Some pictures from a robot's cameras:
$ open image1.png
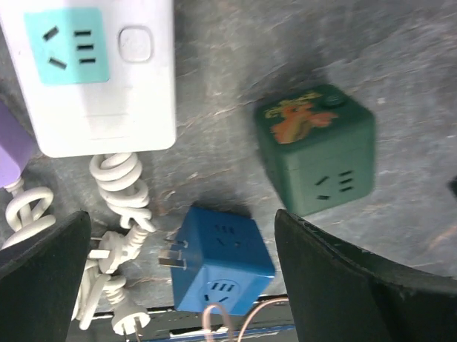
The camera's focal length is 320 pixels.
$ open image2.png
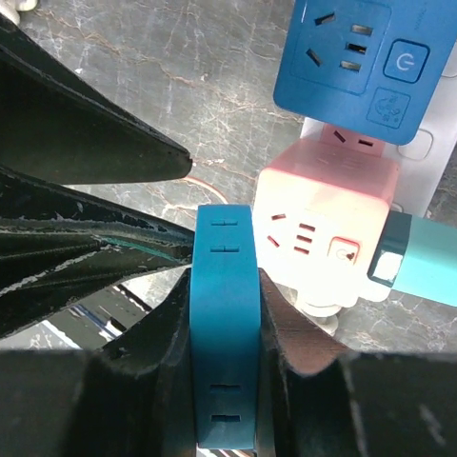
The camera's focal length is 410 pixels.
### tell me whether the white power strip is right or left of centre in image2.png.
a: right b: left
a: right

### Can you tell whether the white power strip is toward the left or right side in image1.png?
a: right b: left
b: left

